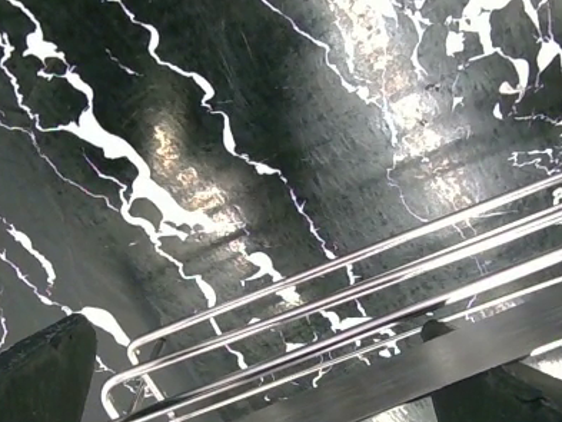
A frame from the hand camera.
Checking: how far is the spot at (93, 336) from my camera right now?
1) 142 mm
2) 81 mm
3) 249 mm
1

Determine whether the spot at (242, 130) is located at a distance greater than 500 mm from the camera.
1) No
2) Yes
1

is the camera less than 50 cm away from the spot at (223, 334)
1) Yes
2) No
1

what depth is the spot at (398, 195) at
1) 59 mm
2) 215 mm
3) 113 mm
2

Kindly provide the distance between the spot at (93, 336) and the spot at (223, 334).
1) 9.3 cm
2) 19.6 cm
1

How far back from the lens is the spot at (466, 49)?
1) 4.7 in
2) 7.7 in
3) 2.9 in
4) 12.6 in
2

